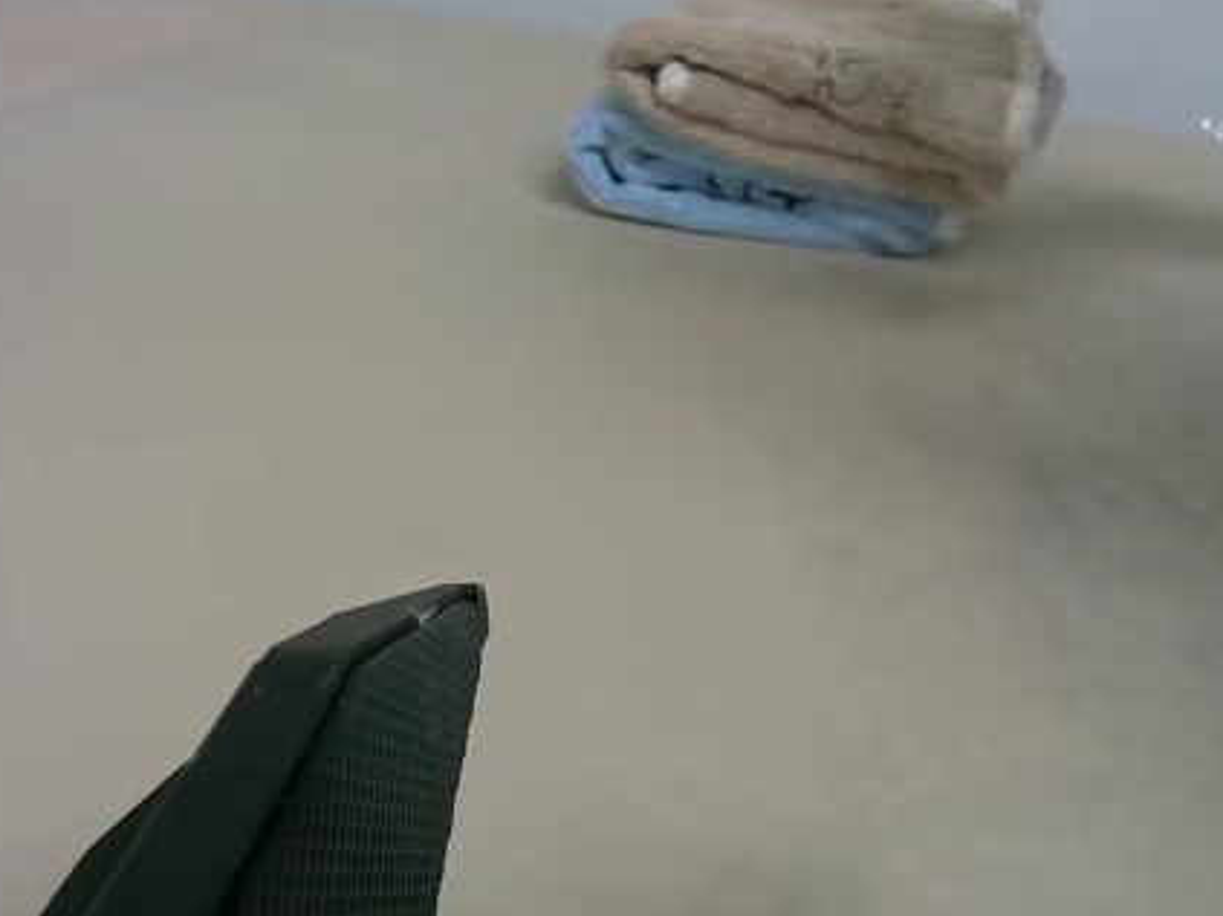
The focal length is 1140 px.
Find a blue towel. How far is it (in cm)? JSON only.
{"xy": [637, 171], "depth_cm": 46.1}
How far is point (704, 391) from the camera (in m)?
0.330
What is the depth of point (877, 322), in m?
0.393
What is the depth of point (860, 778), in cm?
20.6
